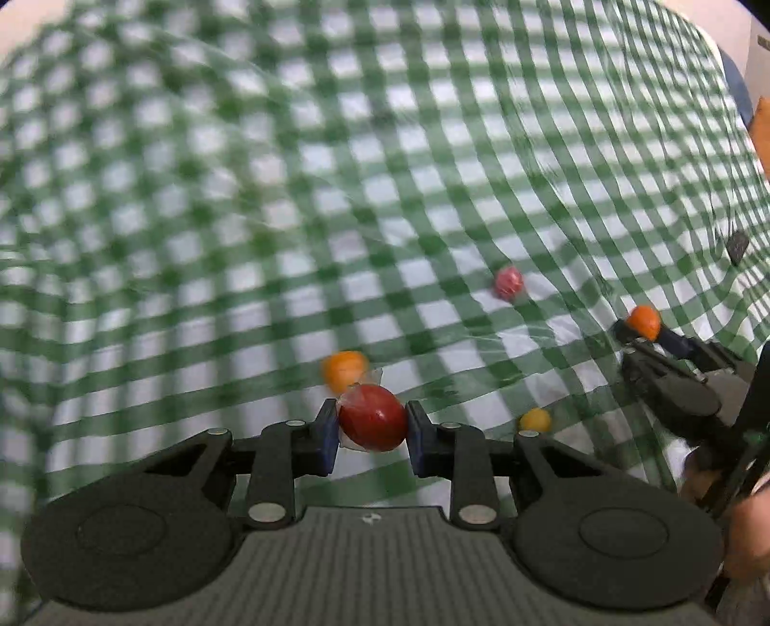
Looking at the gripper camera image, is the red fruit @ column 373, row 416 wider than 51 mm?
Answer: No.
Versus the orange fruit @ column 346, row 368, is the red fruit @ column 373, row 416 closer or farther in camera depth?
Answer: Closer.
